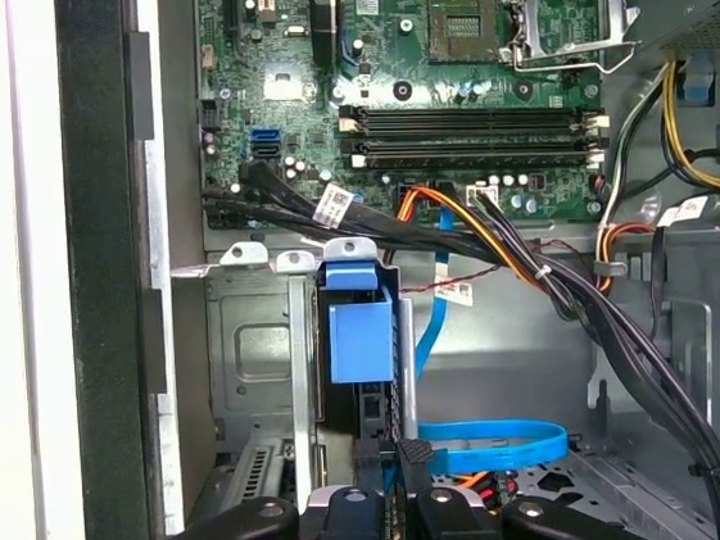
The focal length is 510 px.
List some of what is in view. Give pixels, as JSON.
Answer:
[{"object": "blue cable", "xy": [501, 457]}]

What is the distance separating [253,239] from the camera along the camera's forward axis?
312mm

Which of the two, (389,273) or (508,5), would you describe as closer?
(389,273)

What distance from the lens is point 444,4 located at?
30.6cm

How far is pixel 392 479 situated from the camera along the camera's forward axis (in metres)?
0.167

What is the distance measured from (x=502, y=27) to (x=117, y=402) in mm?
293

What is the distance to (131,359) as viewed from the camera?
0.481 feet

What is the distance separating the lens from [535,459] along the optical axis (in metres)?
0.172

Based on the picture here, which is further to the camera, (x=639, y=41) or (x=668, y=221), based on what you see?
(x=639, y=41)

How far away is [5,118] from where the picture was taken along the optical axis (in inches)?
12.11

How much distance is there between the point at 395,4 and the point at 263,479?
282 millimetres

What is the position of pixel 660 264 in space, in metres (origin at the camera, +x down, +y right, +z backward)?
(-0.003, 0.151, -0.255)

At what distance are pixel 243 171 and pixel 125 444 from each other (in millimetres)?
157

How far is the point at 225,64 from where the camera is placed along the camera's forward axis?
29.7 cm

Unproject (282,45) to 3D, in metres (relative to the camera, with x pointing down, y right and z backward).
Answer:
(-0.133, -0.046, -0.300)

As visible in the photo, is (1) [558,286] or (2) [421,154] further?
(2) [421,154]

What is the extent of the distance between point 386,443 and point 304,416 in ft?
0.099

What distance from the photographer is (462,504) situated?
0.363ft
